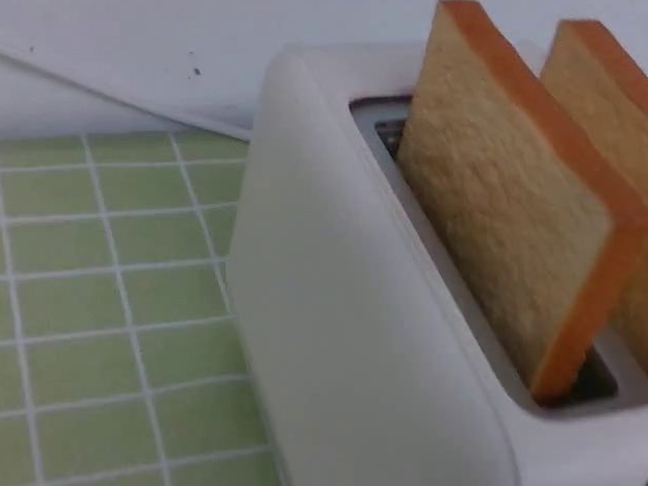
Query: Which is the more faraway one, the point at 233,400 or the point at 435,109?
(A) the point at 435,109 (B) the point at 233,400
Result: (B)
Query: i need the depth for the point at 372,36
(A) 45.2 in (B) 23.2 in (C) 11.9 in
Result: (B)
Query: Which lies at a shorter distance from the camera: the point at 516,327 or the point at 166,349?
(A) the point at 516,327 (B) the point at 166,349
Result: (A)
